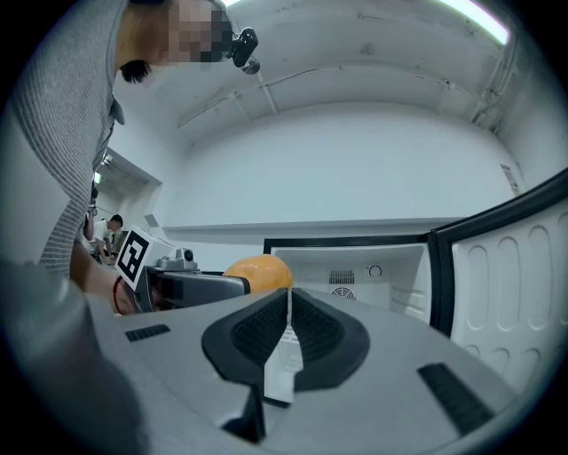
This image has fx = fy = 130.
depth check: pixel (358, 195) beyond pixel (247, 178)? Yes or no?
no
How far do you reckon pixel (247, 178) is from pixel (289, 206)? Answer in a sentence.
The segment joining pixel (247, 178) and pixel (289, 206) has a length of 657 mm.
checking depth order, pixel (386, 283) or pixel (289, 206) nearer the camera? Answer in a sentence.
Of pixel (386, 283) and pixel (289, 206), nearest the camera position is pixel (386, 283).
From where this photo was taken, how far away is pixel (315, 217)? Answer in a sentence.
Pixel (315, 217) lies at roughly 1032 mm from the camera.
